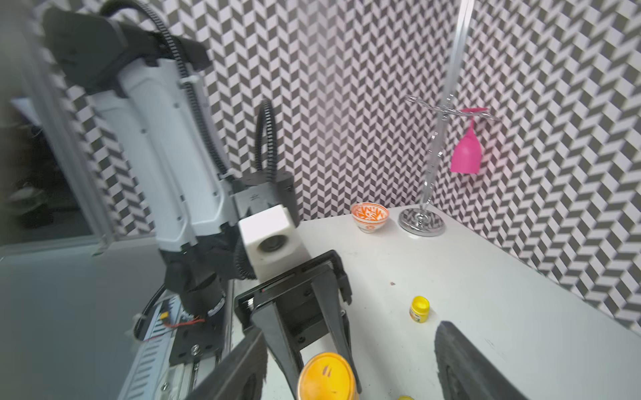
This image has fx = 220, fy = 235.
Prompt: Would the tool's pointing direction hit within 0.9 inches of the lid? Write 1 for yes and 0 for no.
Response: 0

